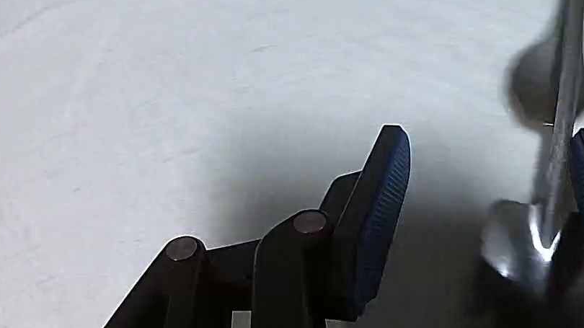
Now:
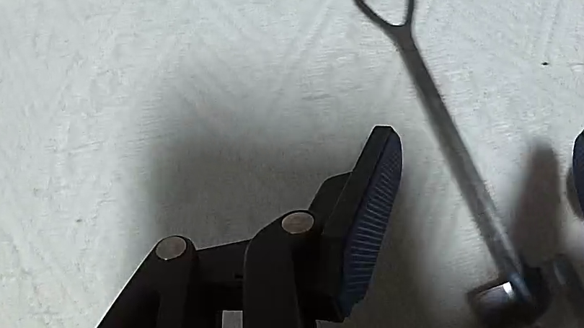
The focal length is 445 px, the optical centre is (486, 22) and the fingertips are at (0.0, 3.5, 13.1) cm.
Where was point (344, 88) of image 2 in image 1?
[292, 34]
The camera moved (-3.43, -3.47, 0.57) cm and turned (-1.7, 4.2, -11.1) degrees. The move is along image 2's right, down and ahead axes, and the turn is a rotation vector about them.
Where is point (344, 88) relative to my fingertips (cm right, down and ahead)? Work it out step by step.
Match in image 1: (292, 34)
Lens distortion: significant, but it mostly cancels in the depth
Without the rotation = (292, 34) rotated by (1.7, -4.2, 11.1) degrees = (255, -21)
Shift in y = -21 − 88 = -109 px
Pixels from centre = -21 − 22 = -43 px
Depth = (focal length × move down − pixels from centre × move ahead) ÷ shift = (445 × (-3.47) − (-43) × 0.57) ÷ (-109) = (-1544.15 − (-24.51)) ÷ (-109) = -1519.64 ÷ (-109) = 13.9 cm
Right of the camera ≈ -4.6 cm
Down from the camera ≈ 2.2 cm
Offset = (right, down, depth) − fingertips = (-4.6, 2.2, 13.9) − (0.0, 3.5, 13.1) = (-4.6, -1.3, 0.8) cm
Between the fingers? maybe
